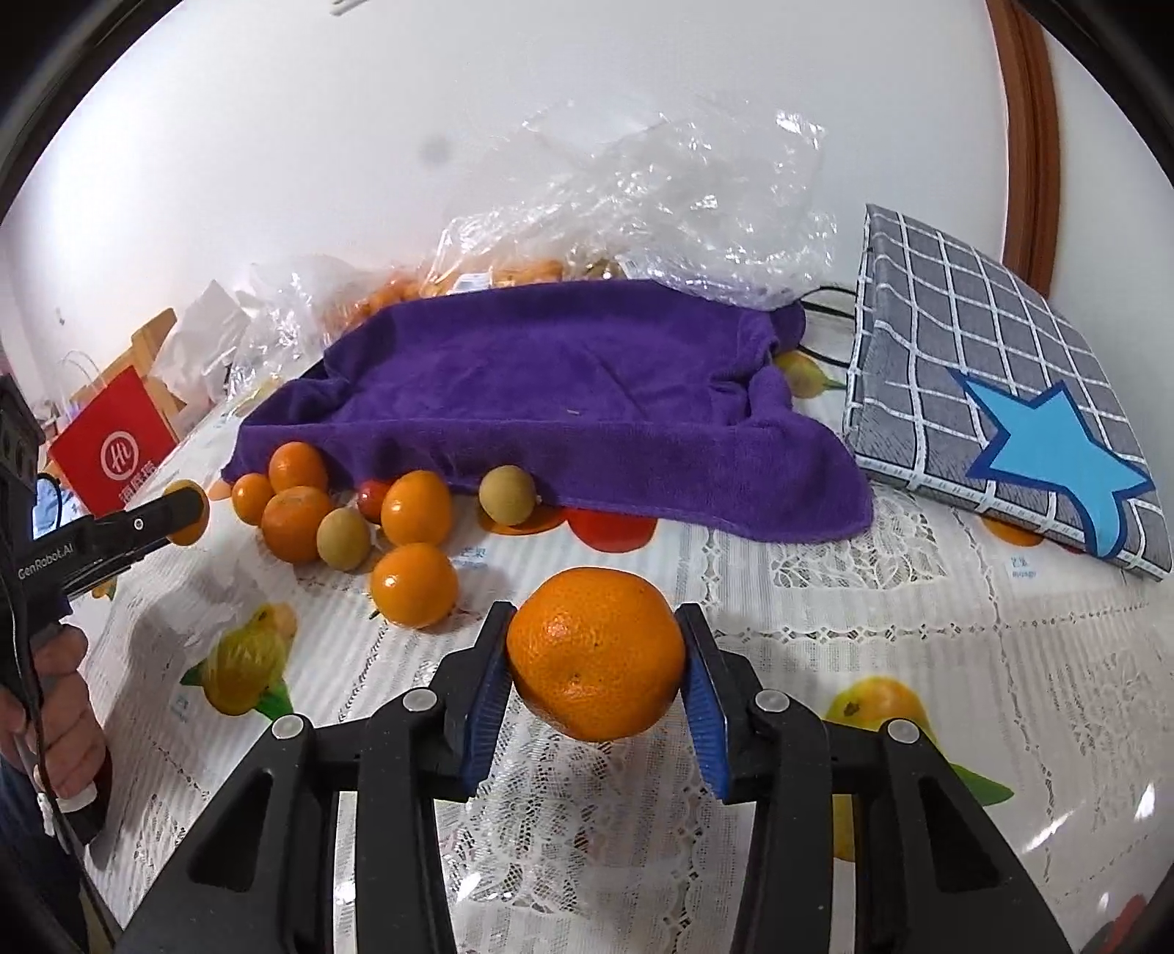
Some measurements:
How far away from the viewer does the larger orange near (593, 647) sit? 0.090 m
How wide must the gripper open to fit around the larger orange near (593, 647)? 0.038 m
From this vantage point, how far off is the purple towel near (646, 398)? 0.248 m
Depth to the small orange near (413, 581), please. 0.148 m
